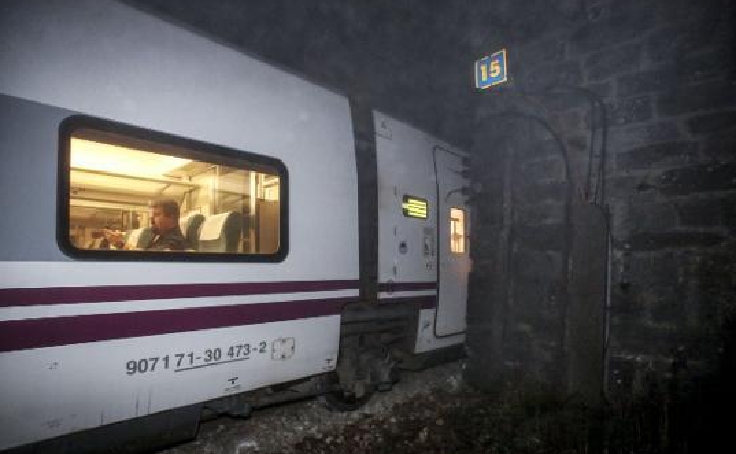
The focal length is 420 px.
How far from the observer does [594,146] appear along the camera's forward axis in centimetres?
458

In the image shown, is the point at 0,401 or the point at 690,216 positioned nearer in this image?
the point at 0,401

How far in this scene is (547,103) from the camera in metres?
5.03

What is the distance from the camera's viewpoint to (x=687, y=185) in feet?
12.9

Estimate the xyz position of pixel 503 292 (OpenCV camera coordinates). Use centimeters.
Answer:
(166, 80, 512)

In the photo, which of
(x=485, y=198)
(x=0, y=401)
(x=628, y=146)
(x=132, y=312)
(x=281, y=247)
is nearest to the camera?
(x=0, y=401)

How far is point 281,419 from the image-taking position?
13.9ft

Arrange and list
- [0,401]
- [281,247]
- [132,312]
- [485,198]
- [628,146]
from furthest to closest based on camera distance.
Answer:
[485,198]
[628,146]
[281,247]
[132,312]
[0,401]

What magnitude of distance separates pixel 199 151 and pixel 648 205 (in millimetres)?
4185

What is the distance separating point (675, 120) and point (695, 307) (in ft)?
5.93

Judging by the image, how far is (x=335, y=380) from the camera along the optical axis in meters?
4.20

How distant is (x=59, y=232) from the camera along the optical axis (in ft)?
8.20

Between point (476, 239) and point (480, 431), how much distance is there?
2.46m

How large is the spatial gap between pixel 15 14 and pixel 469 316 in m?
5.12

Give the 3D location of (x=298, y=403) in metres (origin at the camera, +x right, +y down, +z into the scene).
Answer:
(-0.77, 1.95, 4.69)

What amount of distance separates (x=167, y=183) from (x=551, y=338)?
4284 millimetres

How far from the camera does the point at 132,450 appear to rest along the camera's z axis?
9.15ft

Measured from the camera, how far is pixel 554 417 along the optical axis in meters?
3.90

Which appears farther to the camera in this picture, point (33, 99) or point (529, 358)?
point (529, 358)

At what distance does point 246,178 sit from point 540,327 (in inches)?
141

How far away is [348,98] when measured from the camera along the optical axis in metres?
4.43

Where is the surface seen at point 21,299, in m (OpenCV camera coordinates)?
(-1.88, 0.39, 2.35)

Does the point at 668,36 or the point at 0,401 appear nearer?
the point at 0,401
